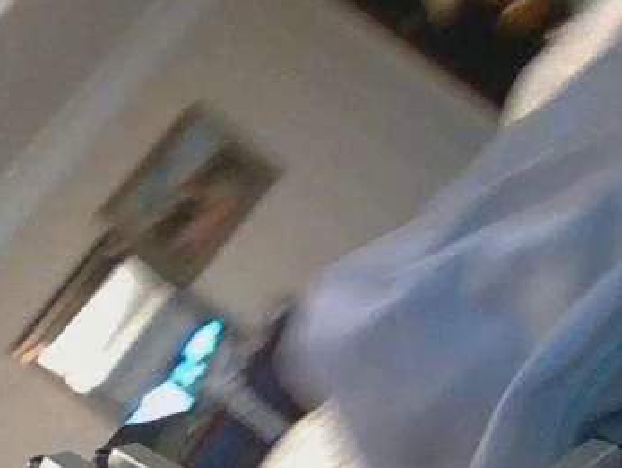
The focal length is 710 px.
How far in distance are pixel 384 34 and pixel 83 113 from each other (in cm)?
171.0

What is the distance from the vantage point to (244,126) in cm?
391.4

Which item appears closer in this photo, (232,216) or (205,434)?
(205,434)

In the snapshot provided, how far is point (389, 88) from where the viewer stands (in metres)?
4.011

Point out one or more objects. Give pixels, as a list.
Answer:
- shirt [597,237]

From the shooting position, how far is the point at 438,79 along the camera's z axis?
4016mm

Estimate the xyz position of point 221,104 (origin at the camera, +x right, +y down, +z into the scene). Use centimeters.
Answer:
(-49.4, -70.8, 393.5)

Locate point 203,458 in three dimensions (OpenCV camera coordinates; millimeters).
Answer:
(-468, 976, 3036)

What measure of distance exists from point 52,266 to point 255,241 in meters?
1.064

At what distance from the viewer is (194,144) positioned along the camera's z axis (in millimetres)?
3875

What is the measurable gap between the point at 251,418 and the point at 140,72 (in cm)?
203.0

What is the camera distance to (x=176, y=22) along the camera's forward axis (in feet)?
13.203

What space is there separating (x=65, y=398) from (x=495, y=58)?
9.397ft

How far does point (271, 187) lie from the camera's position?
12.624 ft

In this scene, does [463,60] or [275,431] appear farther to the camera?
[463,60]

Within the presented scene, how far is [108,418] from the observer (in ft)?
11.455

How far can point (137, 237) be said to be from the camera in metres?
3.744
